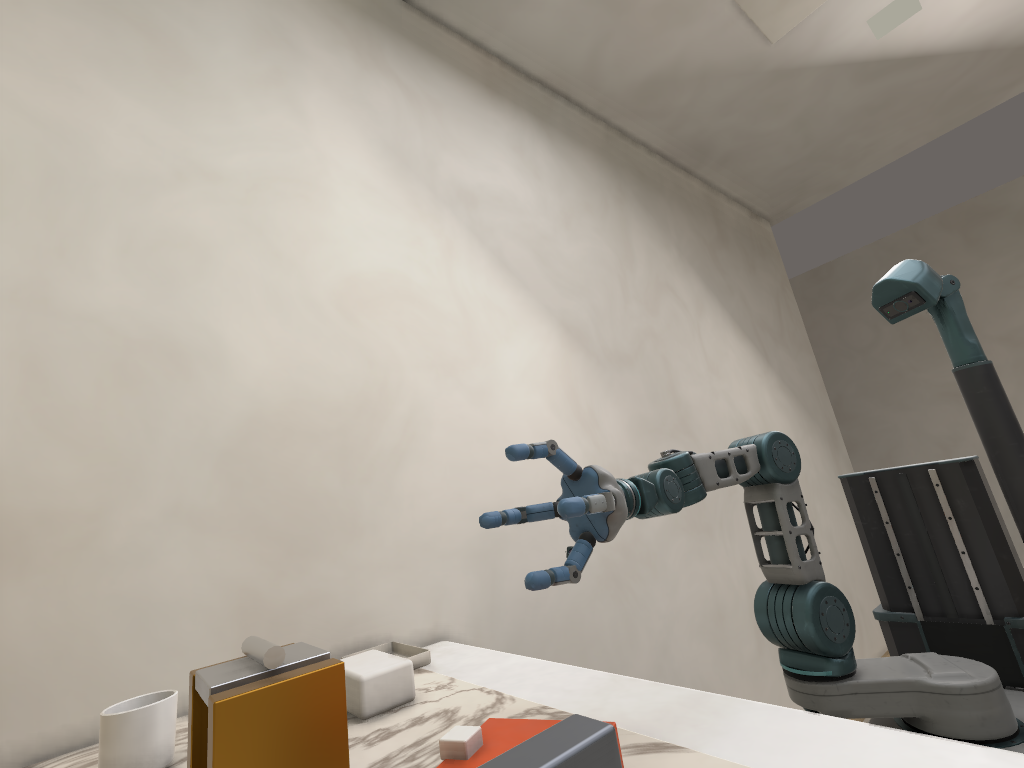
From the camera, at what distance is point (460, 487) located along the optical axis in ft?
4.435

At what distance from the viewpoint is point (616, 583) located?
5.292 ft

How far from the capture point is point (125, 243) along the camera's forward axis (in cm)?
102.4

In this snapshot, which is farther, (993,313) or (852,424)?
(852,424)

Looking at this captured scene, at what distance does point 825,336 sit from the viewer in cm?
494.2

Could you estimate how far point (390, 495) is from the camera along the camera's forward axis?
121.8cm

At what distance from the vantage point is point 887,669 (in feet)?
2.466

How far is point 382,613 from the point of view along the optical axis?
111.9 centimetres

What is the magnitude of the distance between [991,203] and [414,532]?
549.9cm

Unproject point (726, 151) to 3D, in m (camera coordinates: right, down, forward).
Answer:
(1.350, -1.463, 2.981)

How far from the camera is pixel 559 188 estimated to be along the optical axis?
83.85 inches

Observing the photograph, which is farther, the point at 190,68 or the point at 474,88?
the point at 474,88

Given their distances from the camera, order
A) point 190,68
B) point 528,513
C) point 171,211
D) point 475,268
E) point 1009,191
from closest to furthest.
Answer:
point 528,513
point 171,211
point 190,68
point 475,268
point 1009,191

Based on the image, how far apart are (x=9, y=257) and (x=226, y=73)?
744 mm

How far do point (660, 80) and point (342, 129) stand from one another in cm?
173.5

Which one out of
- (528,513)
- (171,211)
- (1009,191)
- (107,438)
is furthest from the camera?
(1009,191)

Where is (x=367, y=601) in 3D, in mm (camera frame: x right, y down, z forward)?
(-338, 508, 1107)

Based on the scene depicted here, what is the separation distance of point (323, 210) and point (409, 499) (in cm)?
84.8

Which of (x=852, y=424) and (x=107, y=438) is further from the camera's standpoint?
(x=852, y=424)

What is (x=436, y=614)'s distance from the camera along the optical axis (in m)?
1.198

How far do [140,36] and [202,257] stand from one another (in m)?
0.605

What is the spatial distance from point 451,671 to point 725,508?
166.8 cm

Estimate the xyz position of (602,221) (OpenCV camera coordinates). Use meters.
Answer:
(0.434, -0.780, 2.273)
